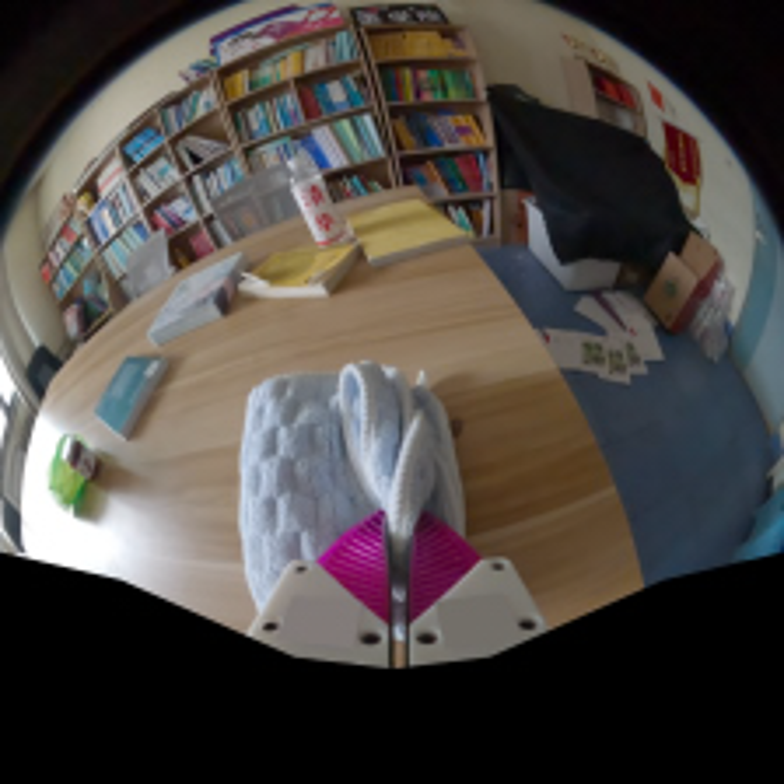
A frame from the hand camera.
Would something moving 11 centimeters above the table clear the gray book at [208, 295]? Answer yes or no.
yes
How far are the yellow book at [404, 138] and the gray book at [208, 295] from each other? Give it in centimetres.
154
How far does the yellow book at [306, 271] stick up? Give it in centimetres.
3
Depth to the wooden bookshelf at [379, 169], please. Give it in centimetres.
148
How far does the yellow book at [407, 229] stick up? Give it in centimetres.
2
